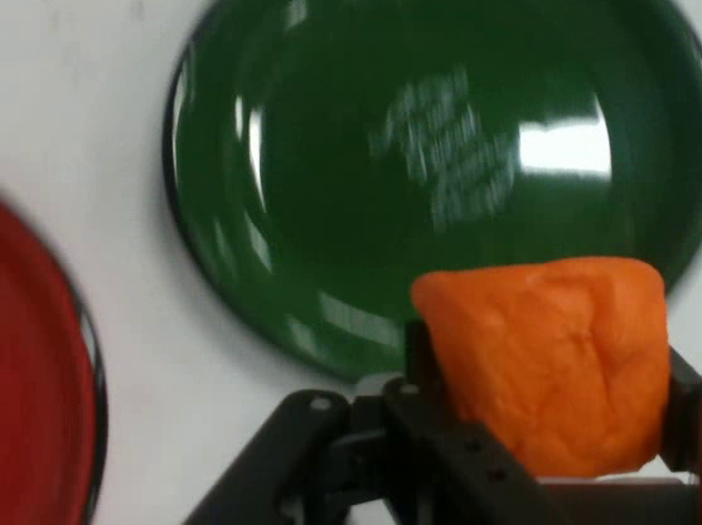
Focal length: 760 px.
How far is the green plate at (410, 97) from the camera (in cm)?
33.1
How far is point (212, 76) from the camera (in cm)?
33.1
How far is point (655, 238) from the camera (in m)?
0.33
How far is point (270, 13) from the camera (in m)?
0.34
